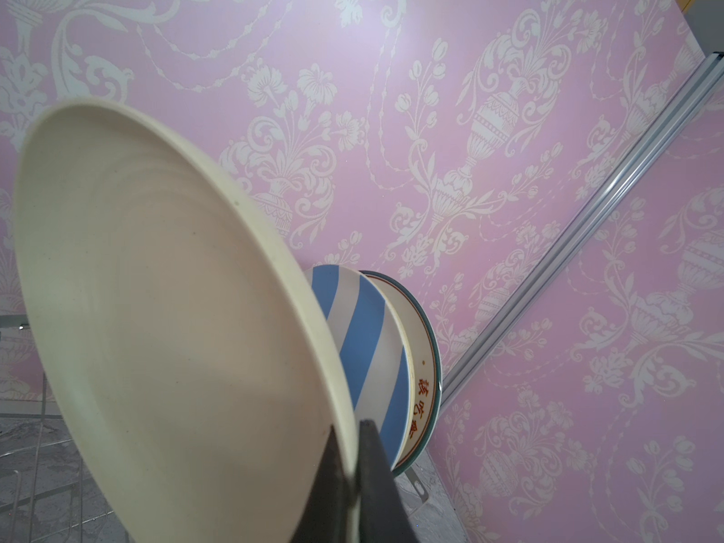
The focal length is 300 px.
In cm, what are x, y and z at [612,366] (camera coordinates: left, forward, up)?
(-46.4, 59.2, -16.5)

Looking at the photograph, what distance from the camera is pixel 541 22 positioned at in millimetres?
437

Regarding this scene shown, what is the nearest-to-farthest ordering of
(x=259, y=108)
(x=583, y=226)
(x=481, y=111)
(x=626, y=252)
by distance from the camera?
(x=259, y=108)
(x=481, y=111)
(x=626, y=252)
(x=583, y=226)

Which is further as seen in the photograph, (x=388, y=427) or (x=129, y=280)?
(x=388, y=427)

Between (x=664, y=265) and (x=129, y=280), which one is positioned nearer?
(x=129, y=280)

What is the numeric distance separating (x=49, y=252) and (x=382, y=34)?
15.85 inches

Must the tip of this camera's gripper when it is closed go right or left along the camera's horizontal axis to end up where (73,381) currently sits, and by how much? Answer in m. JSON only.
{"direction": "left", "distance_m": 0.150}

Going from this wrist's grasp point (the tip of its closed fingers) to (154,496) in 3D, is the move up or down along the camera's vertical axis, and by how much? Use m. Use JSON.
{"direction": "down", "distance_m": 0.061}

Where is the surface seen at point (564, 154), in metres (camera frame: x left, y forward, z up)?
(-0.369, 0.572, 0.201)

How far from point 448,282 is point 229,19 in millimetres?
543

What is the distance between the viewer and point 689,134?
0.573 meters

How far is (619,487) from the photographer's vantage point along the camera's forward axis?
548 millimetres

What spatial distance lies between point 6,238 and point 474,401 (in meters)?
0.921

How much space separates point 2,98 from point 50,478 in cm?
45.3

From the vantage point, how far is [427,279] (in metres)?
0.630

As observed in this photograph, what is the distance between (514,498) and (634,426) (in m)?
0.279

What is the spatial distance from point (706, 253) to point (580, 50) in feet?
1.223

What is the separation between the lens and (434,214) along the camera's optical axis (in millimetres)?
549

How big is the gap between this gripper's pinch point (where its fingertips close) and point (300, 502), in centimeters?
5.8

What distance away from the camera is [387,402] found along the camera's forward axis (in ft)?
0.757

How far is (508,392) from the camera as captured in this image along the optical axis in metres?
0.735

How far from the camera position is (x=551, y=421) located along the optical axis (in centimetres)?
65.2

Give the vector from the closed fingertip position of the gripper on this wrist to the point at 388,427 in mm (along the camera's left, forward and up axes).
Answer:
(-22, 129, -57)

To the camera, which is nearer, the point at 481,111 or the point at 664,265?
the point at 481,111

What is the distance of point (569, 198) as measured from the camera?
637 mm

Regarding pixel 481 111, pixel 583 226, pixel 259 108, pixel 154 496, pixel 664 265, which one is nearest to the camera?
pixel 154 496

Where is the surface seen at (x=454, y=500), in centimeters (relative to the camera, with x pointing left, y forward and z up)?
(-22.3, 76.0, -51.8)
